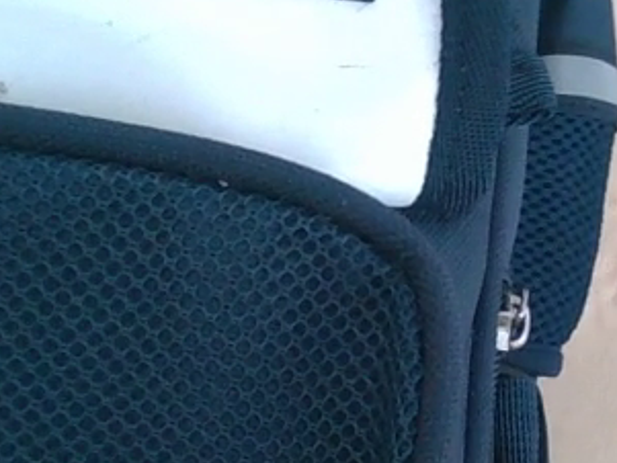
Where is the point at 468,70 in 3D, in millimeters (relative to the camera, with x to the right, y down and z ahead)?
(23, -23, 117)

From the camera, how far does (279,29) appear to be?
0.113m

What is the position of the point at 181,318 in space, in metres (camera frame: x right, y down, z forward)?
(-0.015, 0.011, 0.098)

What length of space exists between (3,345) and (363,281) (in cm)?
4.2

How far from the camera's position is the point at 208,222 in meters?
0.099

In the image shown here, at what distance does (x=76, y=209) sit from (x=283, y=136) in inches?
1.12

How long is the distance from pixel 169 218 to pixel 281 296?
1.6 cm

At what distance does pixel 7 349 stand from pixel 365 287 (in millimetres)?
42

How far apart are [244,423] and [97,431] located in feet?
0.057

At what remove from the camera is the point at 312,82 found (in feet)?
0.371

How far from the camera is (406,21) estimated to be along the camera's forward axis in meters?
0.118

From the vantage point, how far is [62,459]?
0.096 metres

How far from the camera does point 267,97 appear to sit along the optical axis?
0.363 feet

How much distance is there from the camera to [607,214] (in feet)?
1.016

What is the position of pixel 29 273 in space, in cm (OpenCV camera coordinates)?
(-3.2, 0.5, 9.7)

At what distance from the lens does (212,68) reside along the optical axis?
0.109 metres

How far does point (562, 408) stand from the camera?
290 mm
